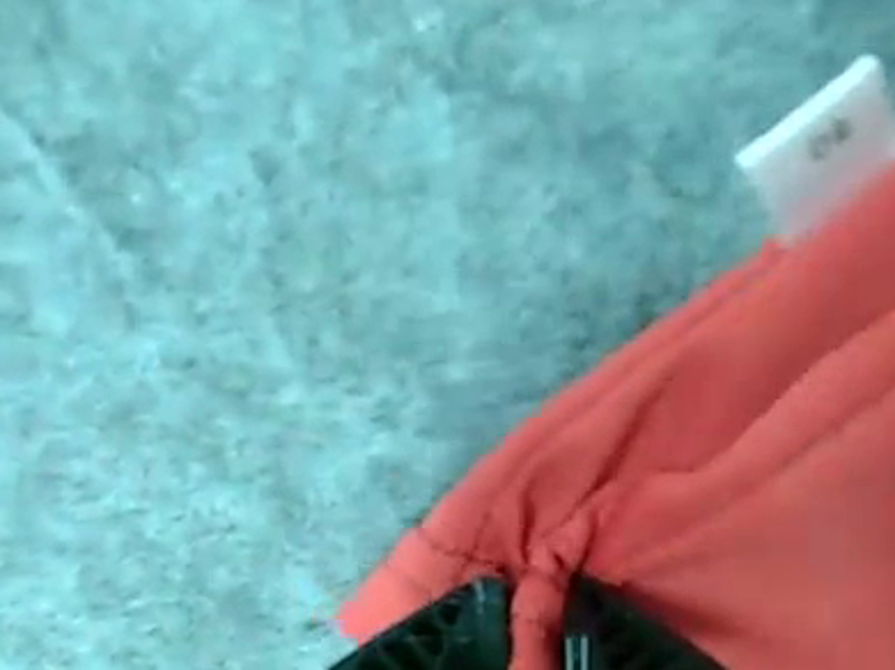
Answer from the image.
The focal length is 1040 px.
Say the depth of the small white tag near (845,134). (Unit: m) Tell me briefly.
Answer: The distance between the lens and the small white tag near (845,134) is 0.106 m.
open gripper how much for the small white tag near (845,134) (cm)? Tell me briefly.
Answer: The small white tag near (845,134) is roughly 1.1 cm across.
